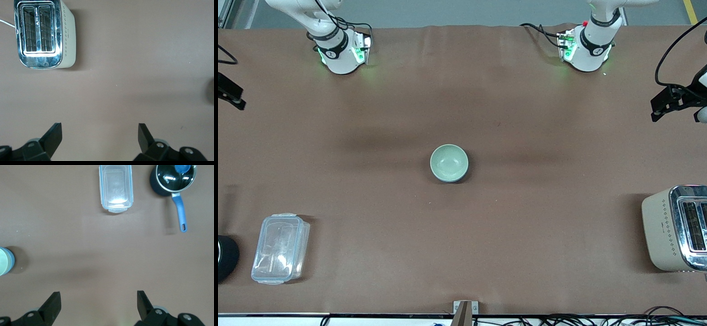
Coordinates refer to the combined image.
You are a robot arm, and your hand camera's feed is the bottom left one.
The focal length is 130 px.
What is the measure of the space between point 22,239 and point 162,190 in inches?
27.18

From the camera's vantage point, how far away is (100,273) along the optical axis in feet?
2.146

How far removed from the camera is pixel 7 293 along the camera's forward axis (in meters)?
0.648

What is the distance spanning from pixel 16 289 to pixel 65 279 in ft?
0.836

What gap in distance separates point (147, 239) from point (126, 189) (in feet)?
0.835

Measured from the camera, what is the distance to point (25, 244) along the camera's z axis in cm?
62.5

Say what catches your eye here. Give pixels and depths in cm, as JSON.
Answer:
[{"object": "green bowl", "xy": [2, 261], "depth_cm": 56.2}]

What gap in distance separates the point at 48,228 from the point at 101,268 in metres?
0.322

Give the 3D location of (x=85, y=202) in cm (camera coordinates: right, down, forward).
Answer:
(-10.5, -20.6, 61.5)

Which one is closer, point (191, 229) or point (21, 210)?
point (21, 210)

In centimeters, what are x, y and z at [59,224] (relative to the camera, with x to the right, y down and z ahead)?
(-23.2, -10.2, 62.1)

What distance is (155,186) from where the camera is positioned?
58.2cm

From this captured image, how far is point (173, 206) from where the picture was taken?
0.631 meters

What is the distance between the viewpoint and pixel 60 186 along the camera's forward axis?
0.602 m

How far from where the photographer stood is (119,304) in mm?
677

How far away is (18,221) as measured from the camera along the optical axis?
61.2 centimetres
